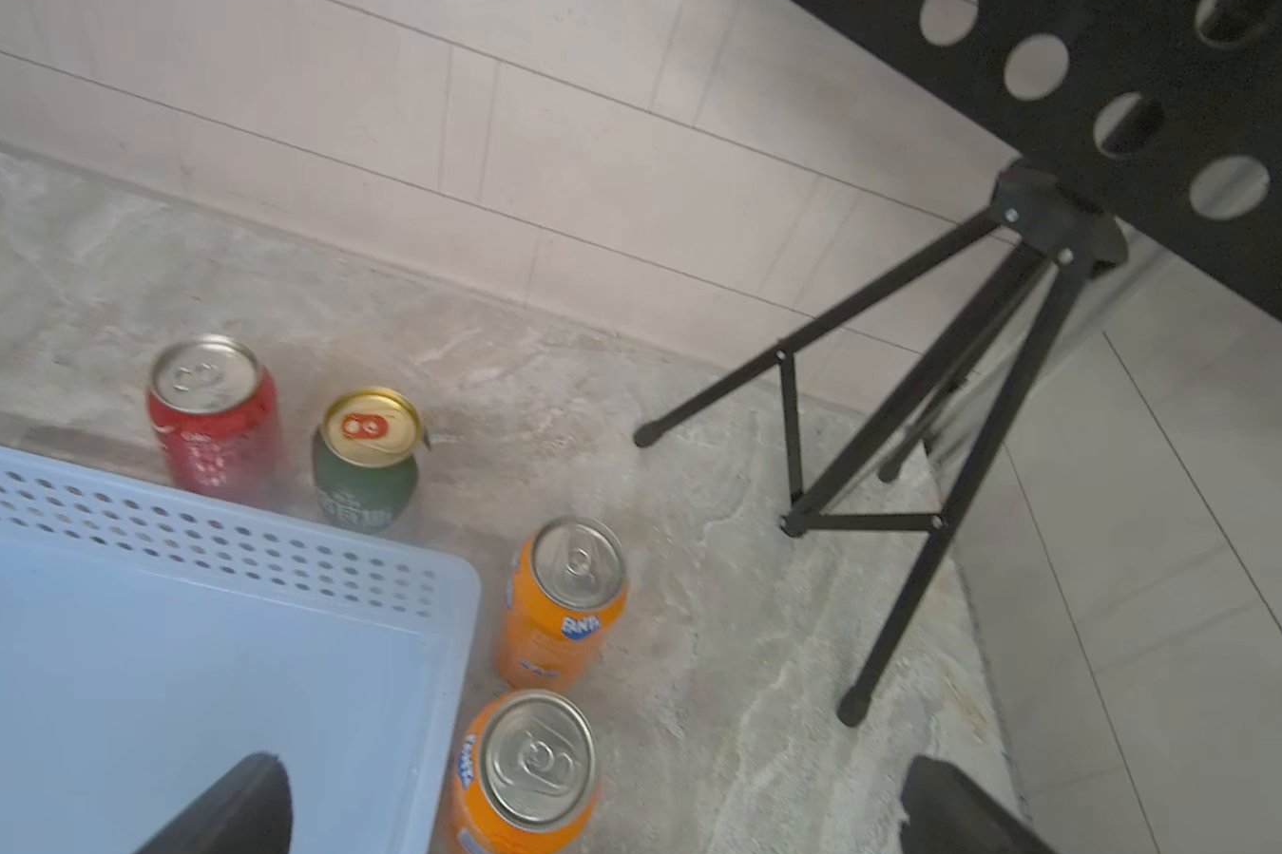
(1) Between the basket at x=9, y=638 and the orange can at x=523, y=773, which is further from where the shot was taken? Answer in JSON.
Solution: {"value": "basket"}
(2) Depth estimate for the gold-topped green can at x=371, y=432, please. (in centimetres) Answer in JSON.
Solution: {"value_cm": 36.2}
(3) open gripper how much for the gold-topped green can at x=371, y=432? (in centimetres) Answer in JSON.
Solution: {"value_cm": 5.8}
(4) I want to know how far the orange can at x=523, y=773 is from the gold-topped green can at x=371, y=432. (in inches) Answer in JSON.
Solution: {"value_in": 7.3}
